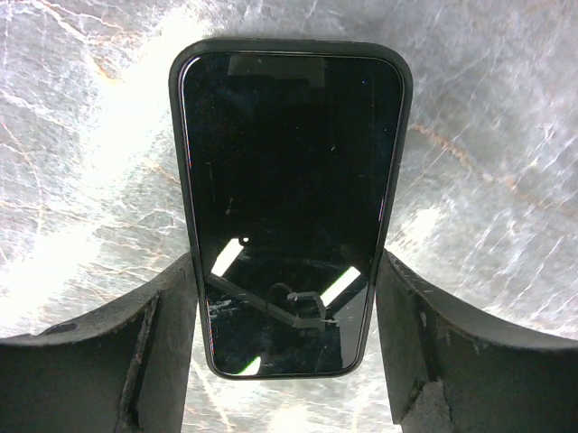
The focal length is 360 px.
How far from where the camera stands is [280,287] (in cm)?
14.6

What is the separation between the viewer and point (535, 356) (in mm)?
50

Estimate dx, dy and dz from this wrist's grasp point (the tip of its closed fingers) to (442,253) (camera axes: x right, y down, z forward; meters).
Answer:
(0.067, -0.003, 0.007)

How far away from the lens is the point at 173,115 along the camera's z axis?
11.4 cm

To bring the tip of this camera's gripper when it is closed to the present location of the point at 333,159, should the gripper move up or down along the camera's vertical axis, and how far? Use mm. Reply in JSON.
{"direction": "up", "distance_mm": 39}

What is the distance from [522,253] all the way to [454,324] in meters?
0.11

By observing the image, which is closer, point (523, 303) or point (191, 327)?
point (191, 327)

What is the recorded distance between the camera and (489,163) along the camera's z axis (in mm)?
136

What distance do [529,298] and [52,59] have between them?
22.1 cm

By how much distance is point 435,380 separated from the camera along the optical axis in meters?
0.09

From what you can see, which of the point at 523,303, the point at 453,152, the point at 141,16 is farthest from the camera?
the point at 523,303

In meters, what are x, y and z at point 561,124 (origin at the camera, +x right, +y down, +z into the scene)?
(0.099, -0.035, 0.130)

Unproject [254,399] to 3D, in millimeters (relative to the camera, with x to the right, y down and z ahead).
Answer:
(-23, 104, 202)

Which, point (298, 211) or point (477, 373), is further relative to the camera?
point (298, 211)

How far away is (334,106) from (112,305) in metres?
0.09

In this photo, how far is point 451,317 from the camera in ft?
0.27

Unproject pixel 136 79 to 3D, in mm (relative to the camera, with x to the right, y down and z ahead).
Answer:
(-52, -46, 116)

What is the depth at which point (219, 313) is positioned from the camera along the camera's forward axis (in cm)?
15.1

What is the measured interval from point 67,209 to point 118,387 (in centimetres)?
9.1

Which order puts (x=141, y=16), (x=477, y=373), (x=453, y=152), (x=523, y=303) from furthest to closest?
(x=523, y=303)
(x=453, y=152)
(x=141, y=16)
(x=477, y=373)

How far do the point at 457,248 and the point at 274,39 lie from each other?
0.11 m

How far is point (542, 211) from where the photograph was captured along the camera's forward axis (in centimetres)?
14.8

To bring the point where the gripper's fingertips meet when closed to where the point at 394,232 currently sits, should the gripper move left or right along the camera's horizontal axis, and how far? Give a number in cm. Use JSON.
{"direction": "right", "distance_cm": 4.4}

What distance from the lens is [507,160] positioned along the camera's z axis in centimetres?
13.6

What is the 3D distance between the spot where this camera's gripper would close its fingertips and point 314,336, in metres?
0.04

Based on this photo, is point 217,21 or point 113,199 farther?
point 113,199

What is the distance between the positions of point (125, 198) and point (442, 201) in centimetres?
12.6
